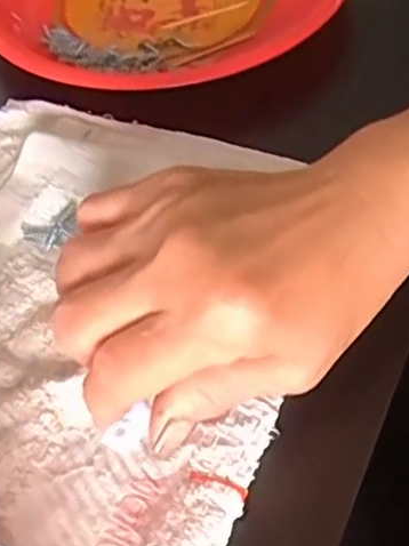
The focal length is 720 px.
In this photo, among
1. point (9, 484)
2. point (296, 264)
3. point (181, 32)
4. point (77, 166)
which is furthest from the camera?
point (181, 32)

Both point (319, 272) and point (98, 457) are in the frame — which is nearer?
point (319, 272)

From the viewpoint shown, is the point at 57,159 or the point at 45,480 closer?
the point at 45,480

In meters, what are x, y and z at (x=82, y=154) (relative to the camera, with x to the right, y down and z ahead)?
(-0.060, -0.059, 0.367)

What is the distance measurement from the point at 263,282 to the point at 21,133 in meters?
0.23

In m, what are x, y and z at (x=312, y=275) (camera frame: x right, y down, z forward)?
(0.035, 0.001, 0.233)

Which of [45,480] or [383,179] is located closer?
[383,179]

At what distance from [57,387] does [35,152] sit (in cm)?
13.4

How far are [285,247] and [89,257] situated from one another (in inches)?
2.81

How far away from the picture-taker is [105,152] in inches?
14.48

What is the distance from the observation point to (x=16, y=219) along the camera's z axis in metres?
0.35

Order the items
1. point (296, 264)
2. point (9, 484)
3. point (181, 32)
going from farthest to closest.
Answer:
point (181, 32) > point (9, 484) > point (296, 264)

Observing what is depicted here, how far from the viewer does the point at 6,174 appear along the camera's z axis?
373 millimetres

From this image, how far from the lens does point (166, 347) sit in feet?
0.75

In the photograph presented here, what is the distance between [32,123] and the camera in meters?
0.40

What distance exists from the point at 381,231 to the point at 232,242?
0.06 metres

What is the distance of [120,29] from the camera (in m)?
0.45

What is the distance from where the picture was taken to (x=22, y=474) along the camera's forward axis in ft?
0.92

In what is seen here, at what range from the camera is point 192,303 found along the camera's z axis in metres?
0.22

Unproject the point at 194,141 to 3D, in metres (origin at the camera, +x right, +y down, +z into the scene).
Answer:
(-0.005, -0.070, 0.386)

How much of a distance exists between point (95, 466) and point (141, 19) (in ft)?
0.96

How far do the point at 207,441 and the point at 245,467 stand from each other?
0.058ft

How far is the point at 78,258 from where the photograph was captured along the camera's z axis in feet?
0.86
